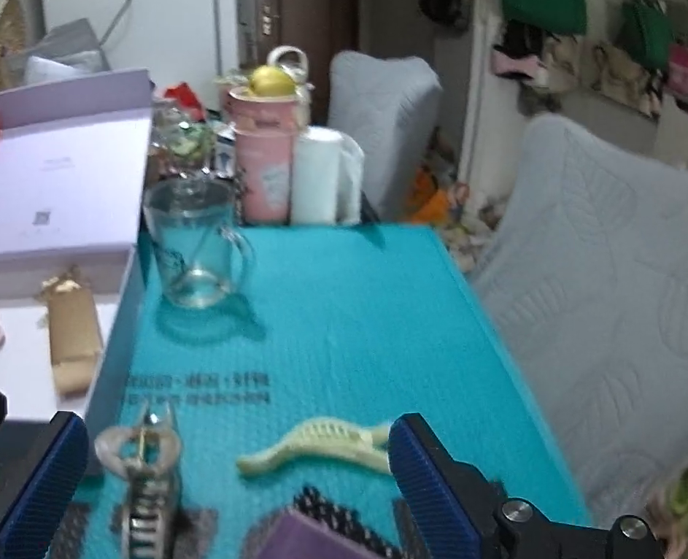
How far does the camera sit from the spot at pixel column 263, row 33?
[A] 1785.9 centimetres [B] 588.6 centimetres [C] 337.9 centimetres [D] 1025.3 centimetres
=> C
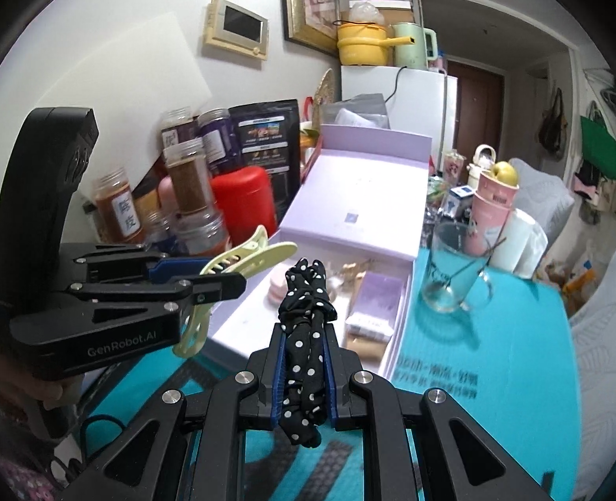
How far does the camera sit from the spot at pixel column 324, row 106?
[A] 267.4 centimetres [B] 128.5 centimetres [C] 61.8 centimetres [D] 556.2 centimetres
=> C
